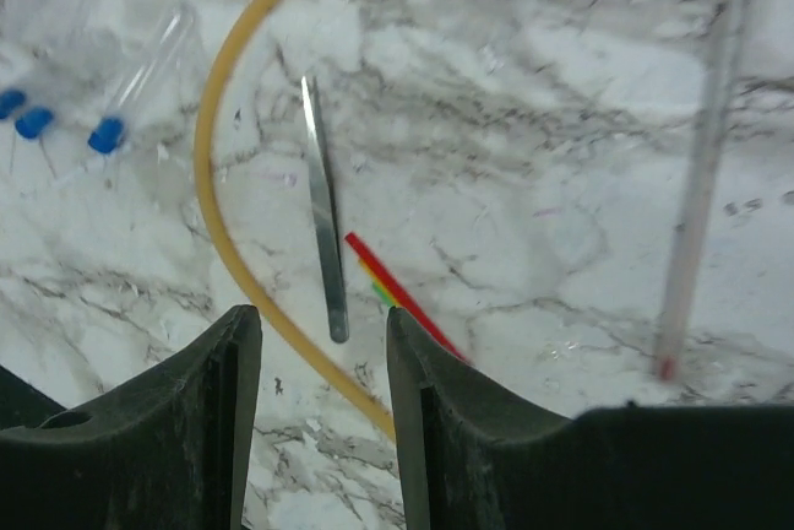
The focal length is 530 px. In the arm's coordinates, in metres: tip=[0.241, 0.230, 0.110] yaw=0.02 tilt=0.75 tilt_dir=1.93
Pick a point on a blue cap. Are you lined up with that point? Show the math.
Blue cap: pixel (4, 101)
Going straight down, the gripper lands at: (394, 256)
Error right in the image ≈ -0.205 m
Error up in the image ≈ 0.074 m
Image right, in the arm's axes = (cos(yaw), sin(yaw)) = (cos(0.02), sin(0.02)) = (1.000, 0.020)
Image up, in the arm's axes = (-sin(yaw), cos(yaw)) = (-0.020, 1.000)
Move = error right × image right + error up × image up = -0.205 × (1.000, 0.020) + 0.074 × (-0.020, 1.000) = (-0.206, 0.070) m
Goal = tip + move = (0.241, 0.230) + (-0.206, 0.070) = (0.035, 0.300) m
Distance to move = √((-0.206)² + 0.070²) = 0.218 m
Lined up (within 0.02 m)? 0.218 ≥ 0.02, so no
